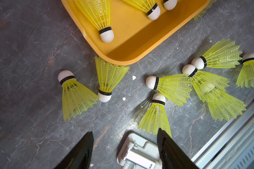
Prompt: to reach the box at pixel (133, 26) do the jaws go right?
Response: yep

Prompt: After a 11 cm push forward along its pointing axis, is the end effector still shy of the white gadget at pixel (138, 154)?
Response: nope

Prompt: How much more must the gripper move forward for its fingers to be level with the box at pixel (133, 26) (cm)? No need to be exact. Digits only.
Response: 18

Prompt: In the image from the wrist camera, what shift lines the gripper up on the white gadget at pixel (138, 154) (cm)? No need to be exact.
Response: right: 3 / down: 13

